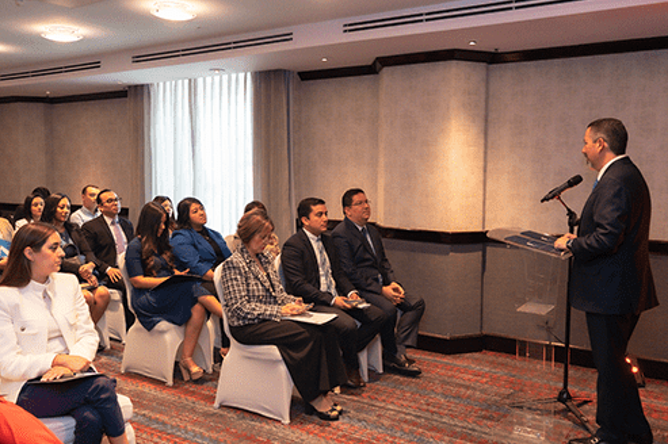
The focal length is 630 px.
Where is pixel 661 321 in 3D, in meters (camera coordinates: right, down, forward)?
(2.63, 0.80, 5.07)

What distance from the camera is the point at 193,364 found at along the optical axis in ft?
15.9

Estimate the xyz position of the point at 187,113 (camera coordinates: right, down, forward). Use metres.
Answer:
(-1.94, -1.44, 8.33)

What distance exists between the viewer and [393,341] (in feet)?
16.7

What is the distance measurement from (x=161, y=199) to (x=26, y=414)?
12.9 ft

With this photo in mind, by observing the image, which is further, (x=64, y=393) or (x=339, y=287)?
(x=339, y=287)

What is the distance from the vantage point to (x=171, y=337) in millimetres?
4715

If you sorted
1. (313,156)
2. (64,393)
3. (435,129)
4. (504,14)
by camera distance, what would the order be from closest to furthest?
1. (64,393)
2. (504,14)
3. (435,129)
4. (313,156)

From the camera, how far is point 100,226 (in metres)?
5.89

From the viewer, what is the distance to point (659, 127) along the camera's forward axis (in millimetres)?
5143

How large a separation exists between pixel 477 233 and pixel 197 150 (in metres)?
4.08

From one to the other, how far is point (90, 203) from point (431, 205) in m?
3.47

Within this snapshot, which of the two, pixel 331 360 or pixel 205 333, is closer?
pixel 331 360

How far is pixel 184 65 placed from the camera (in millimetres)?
6881

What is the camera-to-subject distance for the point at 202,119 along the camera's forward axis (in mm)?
8169

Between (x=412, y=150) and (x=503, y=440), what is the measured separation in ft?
9.49

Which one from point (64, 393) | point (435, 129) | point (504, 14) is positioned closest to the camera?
point (64, 393)

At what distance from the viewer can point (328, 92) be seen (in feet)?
23.4

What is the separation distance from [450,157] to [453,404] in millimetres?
2286

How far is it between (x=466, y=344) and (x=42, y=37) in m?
5.27

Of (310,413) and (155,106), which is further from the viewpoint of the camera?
(155,106)

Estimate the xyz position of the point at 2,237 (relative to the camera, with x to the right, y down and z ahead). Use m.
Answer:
(-2.96, 0.14, 5.60)

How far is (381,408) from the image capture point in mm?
4298
